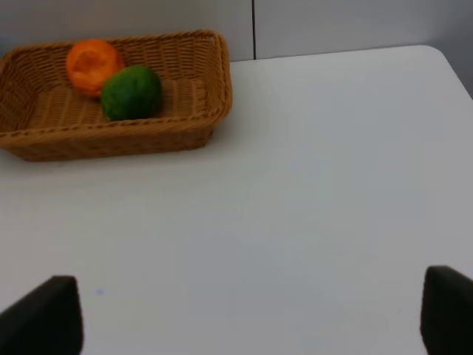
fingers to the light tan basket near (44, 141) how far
42.5 centimetres
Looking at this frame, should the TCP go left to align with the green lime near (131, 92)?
Yes
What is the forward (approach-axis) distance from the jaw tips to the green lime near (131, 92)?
42.7 centimetres
